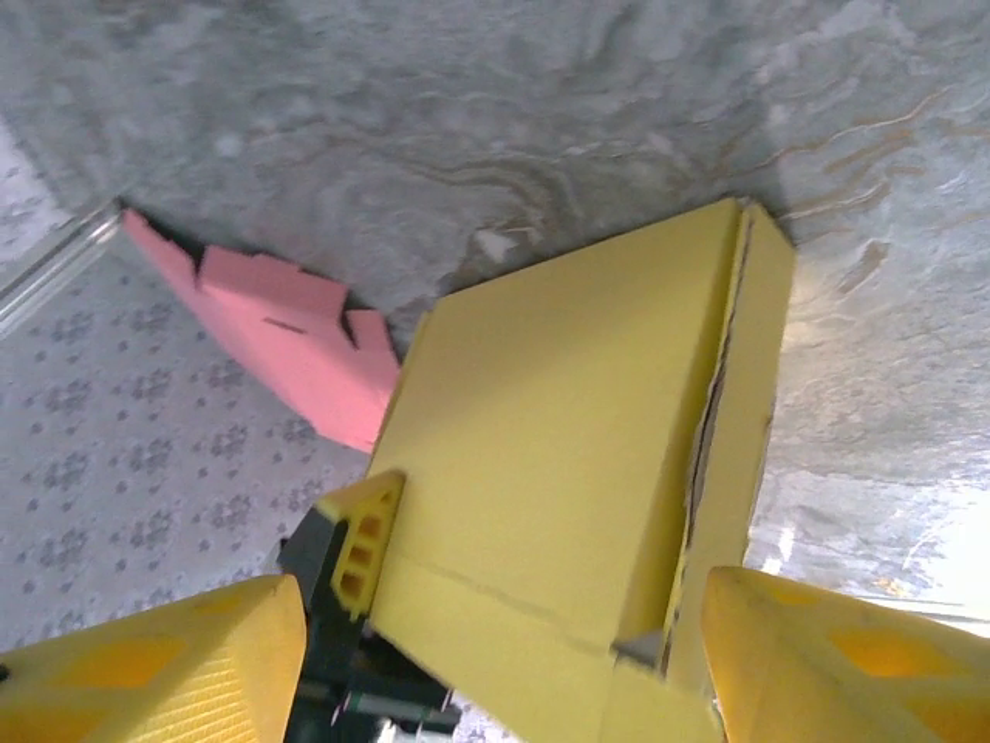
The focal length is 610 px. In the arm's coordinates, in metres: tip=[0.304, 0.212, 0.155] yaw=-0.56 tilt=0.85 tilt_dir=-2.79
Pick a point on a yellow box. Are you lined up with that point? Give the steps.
Yellow box: at (582, 409)
Spot straight below the gripper: (820, 94)
Gap right in the picture ≈ -0.017 m
Gap up in the picture ≈ -0.069 m
Picture right, in the arm's axes = (cos(yaw), sin(yaw)) = (cos(-0.56), sin(-0.56)) = (0.847, -0.531)
Picture up, in the arm's axes = (-sin(yaw), cos(yaw)) = (0.531, 0.847)
Move = gap right · picture right + gap up · picture up = -0.017 · (0.847, -0.531) + (-0.069) · (0.531, 0.847) = (-0.051, -0.049) m
Target = tip + move = (0.304, 0.212) + (-0.051, -0.049) = (0.253, 0.163) m
Length of the move = √((-0.051)² + (-0.049)²) = 0.071 m
Lined up (within 0.02 m)? 0.071 ≥ 0.02, so no
